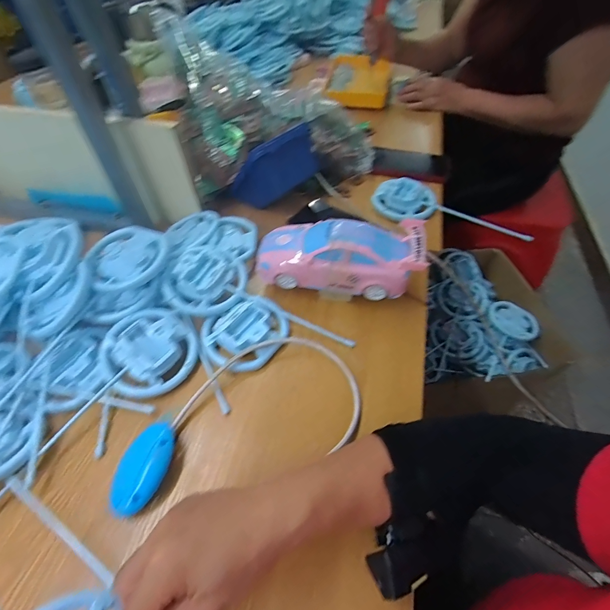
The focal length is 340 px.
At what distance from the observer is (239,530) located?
222 mm

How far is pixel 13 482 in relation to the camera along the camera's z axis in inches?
12.19

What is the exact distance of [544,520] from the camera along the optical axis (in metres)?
0.273

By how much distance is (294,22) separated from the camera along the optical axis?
94.3cm

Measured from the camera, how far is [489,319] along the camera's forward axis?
0.720 meters

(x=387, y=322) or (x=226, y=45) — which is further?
(x=226, y=45)

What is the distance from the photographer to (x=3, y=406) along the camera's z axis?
34.9 centimetres

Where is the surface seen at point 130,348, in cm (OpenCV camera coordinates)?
(-19.5, 4.8, 38.0)

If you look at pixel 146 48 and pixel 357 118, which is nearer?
pixel 146 48

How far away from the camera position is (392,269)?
407mm

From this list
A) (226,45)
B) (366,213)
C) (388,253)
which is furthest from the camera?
(226,45)

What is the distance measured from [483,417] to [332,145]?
503mm

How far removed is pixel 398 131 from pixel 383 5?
0.814 feet

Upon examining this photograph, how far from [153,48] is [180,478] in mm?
714

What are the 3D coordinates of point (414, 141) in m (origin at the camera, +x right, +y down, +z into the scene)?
(0.241, -0.358, 0.745)

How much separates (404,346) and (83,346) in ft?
1.250

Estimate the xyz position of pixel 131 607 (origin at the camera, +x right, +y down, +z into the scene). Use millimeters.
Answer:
(-101, 175, 197)

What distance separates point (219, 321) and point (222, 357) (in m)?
0.047

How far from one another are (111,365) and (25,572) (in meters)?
0.187

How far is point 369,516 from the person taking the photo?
252 millimetres

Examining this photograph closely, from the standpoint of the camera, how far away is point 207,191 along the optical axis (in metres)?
0.554

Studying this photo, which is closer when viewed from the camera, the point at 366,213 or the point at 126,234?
the point at 126,234

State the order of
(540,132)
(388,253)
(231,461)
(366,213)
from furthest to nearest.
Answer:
(540,132), (366,213), (388,253), (231,461)
